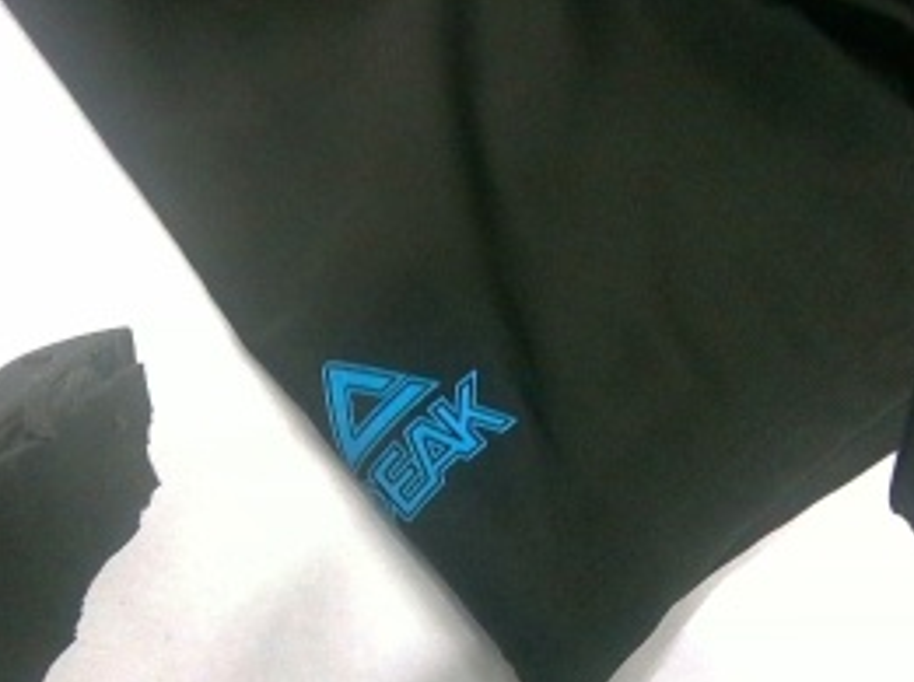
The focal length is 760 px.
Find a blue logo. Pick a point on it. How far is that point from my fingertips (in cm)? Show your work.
Where the fingertips would meet: pixel (513, 383), depth ≈ 11.4 cm
Blue logo: pixel (372, 396), depth ≈ 13.5 cm
Forward = object depth - fingertip depth = 13.5 - 11.4 = 2.1 cm
Right of the fingertips ≈ -2.3 cm
Down from the fingertips ≈ 0.4 cm
Straight-line distance = √(forward² + right² + down²) = √(2.1² + (-2.3)² + 0.4²) = 3.1 cm
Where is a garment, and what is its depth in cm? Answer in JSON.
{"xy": [593, 173], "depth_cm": 17.3}
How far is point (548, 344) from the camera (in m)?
0.146
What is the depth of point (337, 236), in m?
0.155
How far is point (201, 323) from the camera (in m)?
0.145
